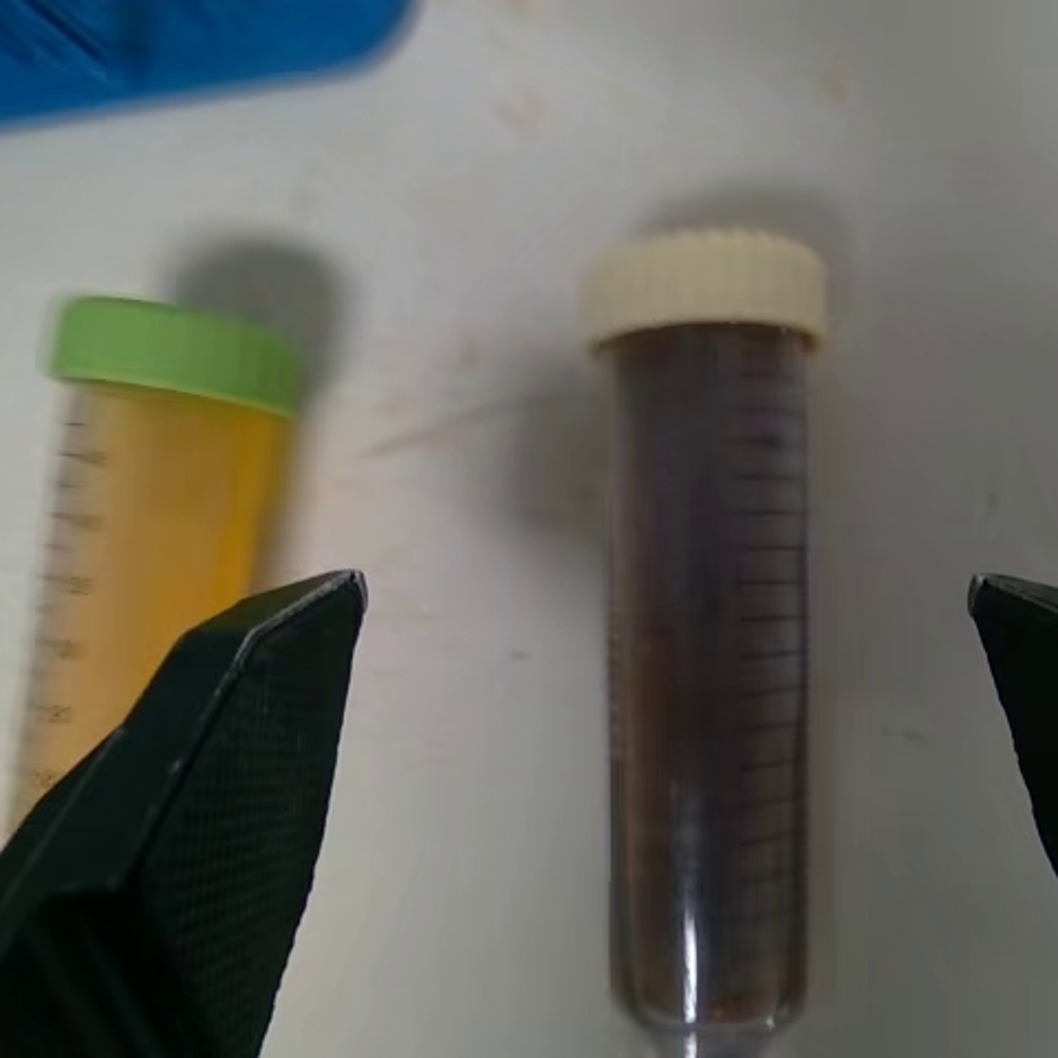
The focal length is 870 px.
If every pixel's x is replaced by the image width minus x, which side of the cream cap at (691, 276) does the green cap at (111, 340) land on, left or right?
Right
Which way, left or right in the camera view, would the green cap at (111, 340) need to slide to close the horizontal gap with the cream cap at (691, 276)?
Right
